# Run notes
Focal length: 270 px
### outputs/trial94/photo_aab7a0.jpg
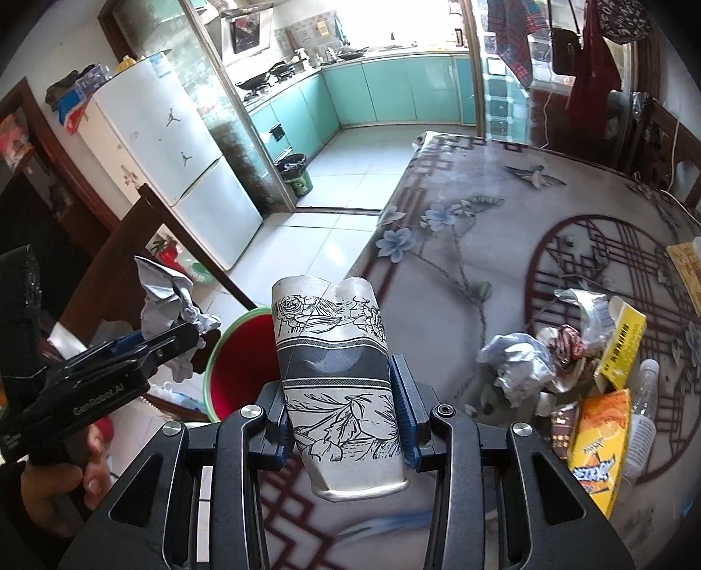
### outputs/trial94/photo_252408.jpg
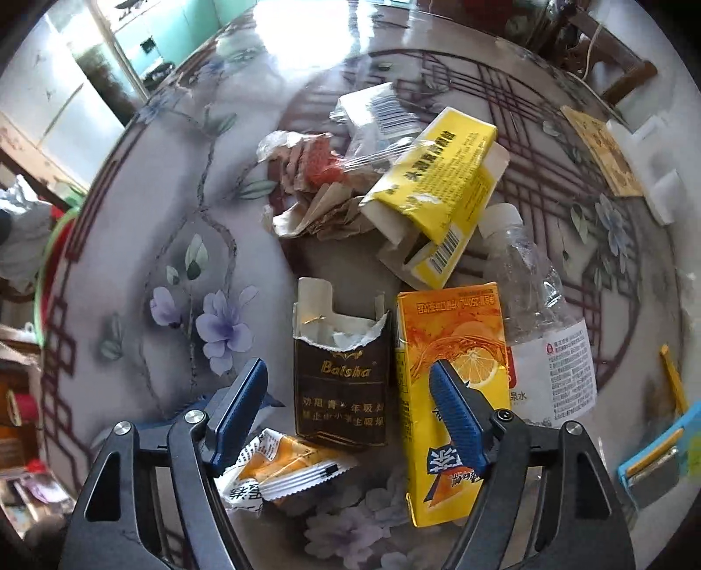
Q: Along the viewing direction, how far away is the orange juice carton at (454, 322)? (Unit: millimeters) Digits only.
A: 124
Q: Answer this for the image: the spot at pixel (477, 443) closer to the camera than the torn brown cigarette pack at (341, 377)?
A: Yes
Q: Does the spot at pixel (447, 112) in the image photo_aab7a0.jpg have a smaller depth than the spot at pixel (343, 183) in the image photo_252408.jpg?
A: No
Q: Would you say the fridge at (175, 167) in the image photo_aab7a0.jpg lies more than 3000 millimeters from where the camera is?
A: No
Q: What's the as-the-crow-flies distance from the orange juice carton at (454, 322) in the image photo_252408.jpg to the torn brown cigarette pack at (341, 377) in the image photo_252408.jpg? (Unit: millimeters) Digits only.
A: 62
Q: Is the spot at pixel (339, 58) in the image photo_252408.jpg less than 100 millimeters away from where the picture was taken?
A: No
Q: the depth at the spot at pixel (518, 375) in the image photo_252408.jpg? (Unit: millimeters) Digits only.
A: 115
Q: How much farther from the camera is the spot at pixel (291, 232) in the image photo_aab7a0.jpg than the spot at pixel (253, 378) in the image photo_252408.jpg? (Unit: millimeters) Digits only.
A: 1633
